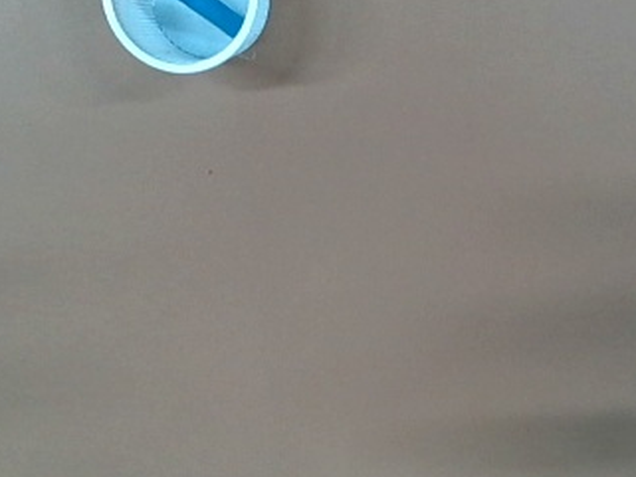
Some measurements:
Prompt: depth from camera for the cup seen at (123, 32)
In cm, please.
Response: 45.4

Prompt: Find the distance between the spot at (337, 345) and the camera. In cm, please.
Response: 59.0

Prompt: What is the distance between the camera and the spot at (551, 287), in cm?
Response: 57.1

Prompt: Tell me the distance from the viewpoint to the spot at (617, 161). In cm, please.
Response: 54.6

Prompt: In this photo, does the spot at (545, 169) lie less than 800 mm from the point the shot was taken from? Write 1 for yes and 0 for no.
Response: 1

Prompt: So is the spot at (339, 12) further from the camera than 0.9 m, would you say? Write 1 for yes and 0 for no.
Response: 0

